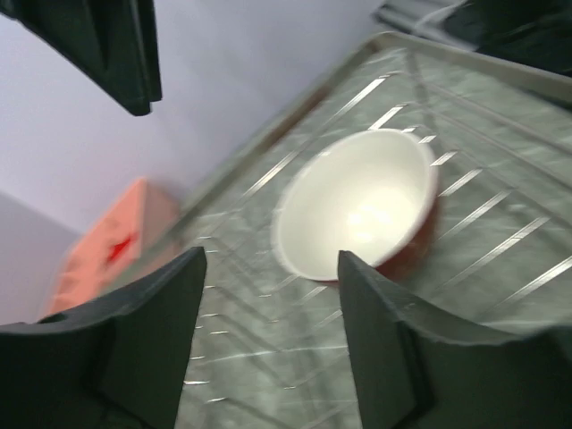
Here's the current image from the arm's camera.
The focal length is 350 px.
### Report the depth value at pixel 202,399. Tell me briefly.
Along the camera's viewing axis, pixel 202,399 is 33.7 cm out.

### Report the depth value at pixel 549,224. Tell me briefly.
Along the camera's viewing axis, pixel 549,224 is 22.4 cm out.

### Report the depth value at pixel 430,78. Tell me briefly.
Along the camera's viewing axis, pixel 430,78 is 38.7 cm out.

